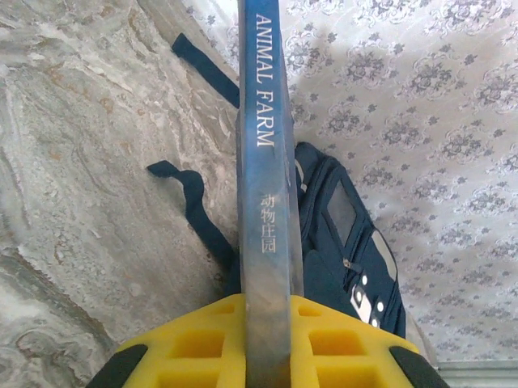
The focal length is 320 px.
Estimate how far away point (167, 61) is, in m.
0.375
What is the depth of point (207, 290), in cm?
30.9
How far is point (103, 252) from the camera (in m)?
0.243
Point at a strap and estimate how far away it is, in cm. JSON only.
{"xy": [205, 229], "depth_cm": 32.9}
